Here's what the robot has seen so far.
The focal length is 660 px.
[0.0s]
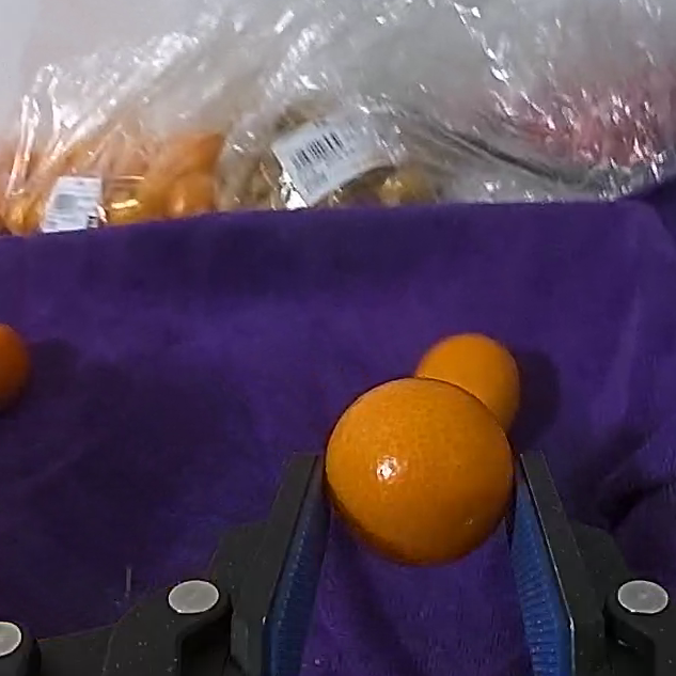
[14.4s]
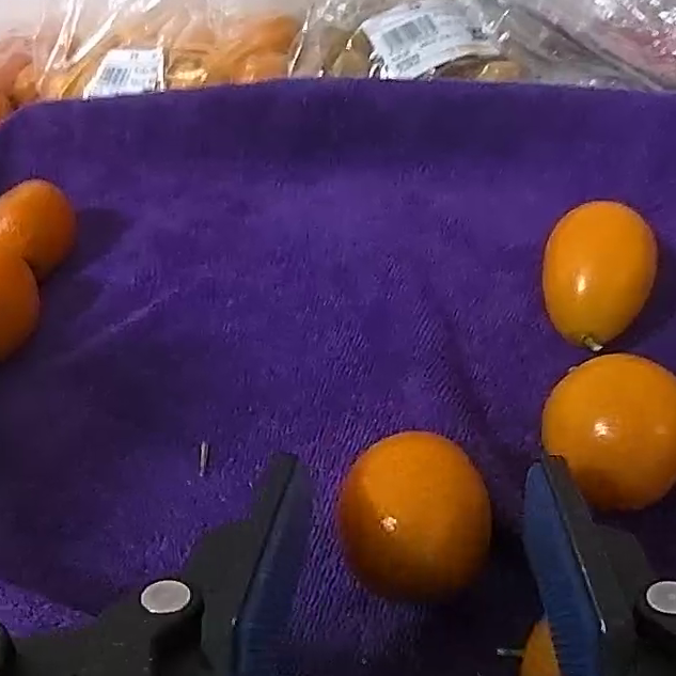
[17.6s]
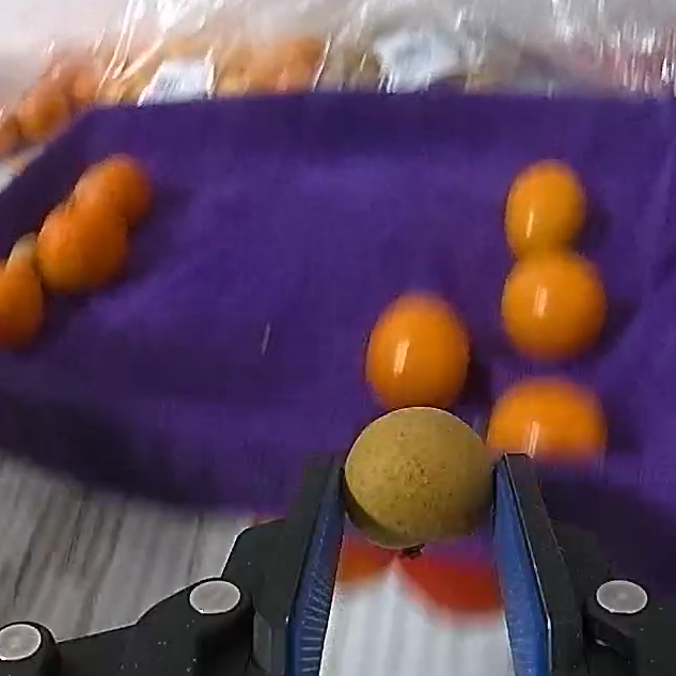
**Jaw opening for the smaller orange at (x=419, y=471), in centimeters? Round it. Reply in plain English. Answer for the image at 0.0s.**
Approximately 3 centimeters.

